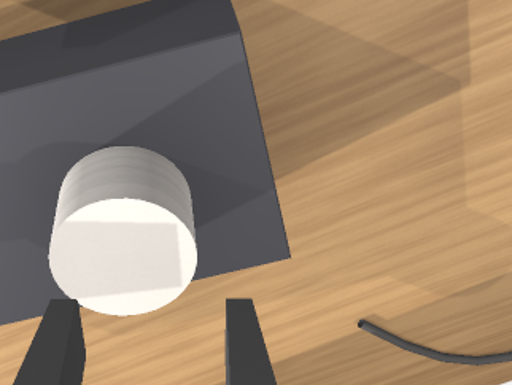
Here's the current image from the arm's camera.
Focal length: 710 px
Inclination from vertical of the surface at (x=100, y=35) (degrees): 0°
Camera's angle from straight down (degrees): 34°
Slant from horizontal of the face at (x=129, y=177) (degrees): 90°
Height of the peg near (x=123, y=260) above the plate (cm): 2cm
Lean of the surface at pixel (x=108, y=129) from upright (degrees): 90°
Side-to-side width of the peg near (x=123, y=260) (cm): 3cm
